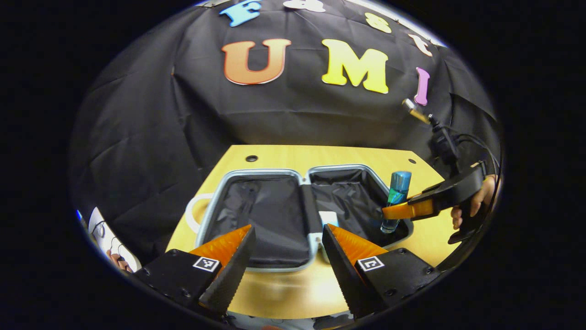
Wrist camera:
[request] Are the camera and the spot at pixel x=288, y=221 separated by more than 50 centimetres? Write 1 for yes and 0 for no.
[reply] 0
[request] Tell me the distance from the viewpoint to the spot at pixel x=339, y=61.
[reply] About 45.6 centimetres from the camera.
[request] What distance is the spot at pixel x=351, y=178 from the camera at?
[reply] Its depth is about 45.9 centimetres.
